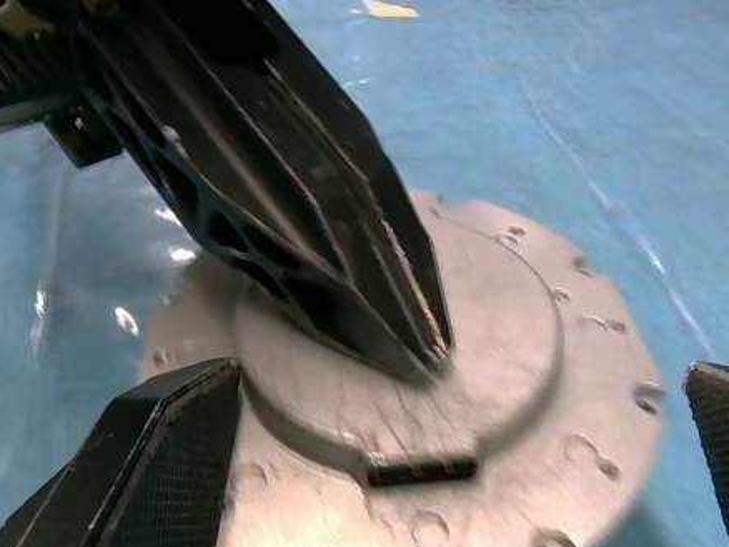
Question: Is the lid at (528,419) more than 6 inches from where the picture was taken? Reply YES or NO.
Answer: NO

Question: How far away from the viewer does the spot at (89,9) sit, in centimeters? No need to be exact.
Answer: 11 centimeters

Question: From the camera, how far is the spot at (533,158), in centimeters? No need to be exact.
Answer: 24 centimeters

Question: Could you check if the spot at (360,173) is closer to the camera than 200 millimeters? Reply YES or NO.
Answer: YES

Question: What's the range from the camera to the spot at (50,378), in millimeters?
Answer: 159 millimeters

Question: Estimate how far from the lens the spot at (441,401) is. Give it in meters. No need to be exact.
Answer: 0.10 meters

